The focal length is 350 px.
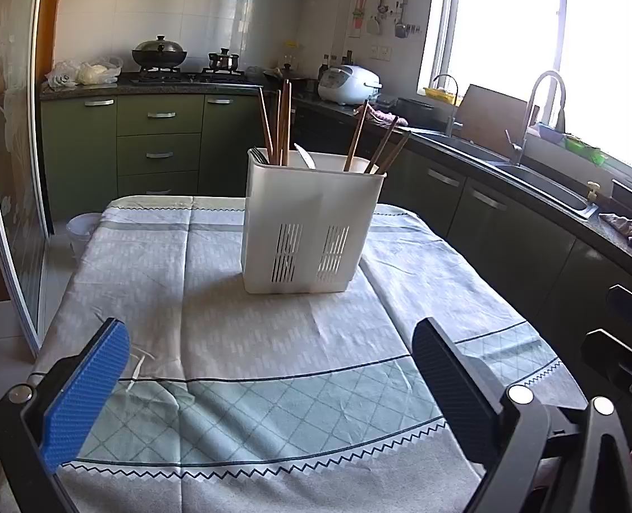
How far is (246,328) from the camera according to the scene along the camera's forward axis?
356 mm

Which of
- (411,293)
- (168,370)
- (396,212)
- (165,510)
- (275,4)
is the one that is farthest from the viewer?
(275,4)

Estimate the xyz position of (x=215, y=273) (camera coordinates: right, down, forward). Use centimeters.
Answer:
(-12.7, 2.3, 42.7)

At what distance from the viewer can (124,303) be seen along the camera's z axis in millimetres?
340

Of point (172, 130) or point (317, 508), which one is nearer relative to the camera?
point (317, 508)

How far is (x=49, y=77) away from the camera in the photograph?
1226 mm

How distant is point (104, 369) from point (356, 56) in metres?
2.302

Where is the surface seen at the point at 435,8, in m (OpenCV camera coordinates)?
(0.715, -1.326, 1.464)

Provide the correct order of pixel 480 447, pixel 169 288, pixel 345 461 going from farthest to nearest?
pixel 169 288 → pixel 345 461 → pixel 480 447

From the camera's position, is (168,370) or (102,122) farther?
(102,122)

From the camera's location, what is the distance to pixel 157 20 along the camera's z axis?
1646 mm

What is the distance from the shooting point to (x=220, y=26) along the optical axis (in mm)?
1906

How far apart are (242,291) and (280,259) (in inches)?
2.58

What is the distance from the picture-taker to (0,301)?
40.34 inches

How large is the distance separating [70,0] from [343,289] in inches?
90.15

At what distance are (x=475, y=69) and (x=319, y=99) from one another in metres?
0.886

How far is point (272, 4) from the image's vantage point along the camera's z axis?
2016 millimetres

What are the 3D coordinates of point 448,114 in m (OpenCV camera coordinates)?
(0.698, -0.701, 1.575)

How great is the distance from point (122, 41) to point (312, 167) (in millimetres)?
2094

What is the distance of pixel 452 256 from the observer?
59.4 centimetres

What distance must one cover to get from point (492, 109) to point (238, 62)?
172.4 cm

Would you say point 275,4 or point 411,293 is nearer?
point 411,293

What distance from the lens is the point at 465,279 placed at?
20.97 inches
